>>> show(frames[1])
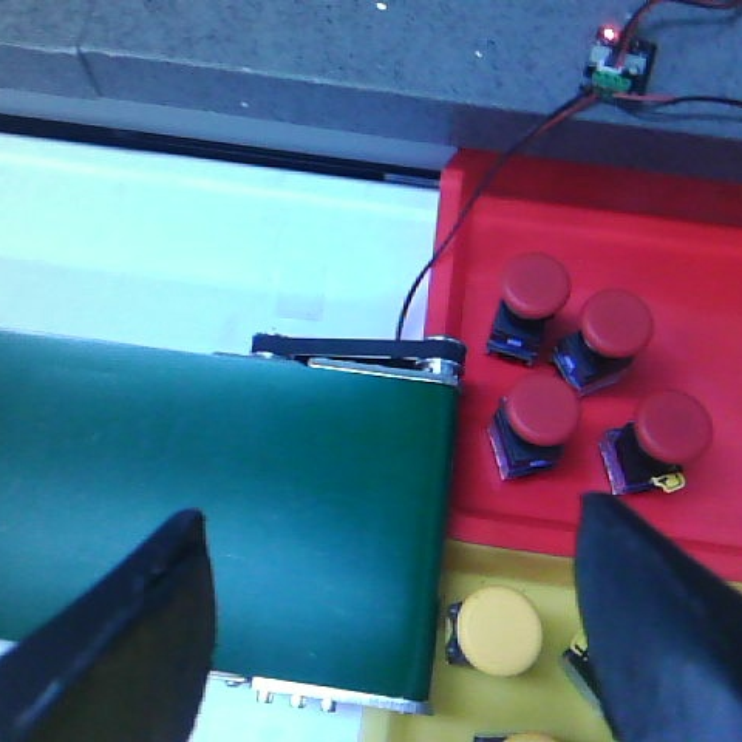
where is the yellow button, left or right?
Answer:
Right
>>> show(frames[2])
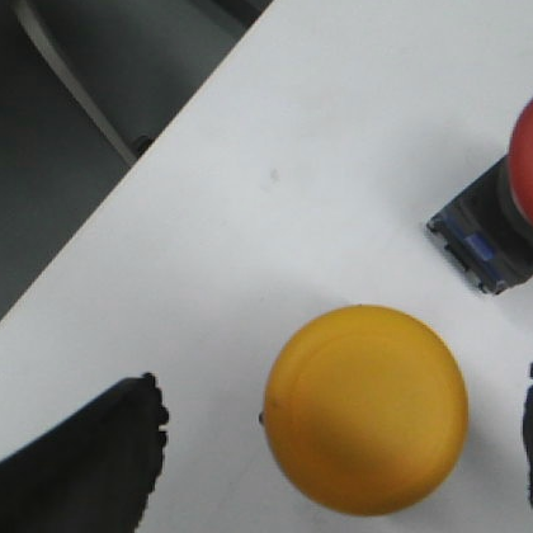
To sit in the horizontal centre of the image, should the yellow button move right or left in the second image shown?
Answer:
Left
